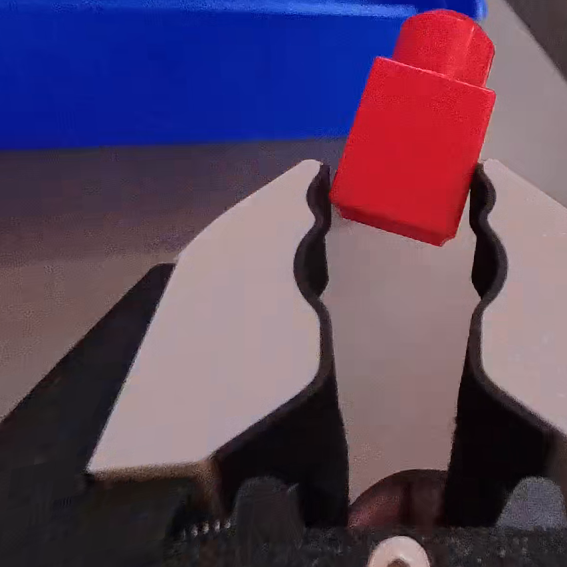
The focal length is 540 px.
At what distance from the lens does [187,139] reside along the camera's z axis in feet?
1.004

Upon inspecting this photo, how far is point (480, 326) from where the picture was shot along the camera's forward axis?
78 millimetres

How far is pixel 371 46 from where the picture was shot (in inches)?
9.32

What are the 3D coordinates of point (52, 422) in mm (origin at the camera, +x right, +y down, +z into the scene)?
(-27, 16, 79)

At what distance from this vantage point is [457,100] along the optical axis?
4.60 inches

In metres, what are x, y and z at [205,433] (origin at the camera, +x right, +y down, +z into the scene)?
(-0.008, 0.017, 0.073)

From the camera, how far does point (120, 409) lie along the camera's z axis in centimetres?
7.8

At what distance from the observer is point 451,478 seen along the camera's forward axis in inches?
9.49

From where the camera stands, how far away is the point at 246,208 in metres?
0.110

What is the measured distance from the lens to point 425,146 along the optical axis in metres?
0.120

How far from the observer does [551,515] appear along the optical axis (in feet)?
0.187

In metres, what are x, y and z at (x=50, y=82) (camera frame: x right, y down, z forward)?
(-0.098, -0.092, 0.255)
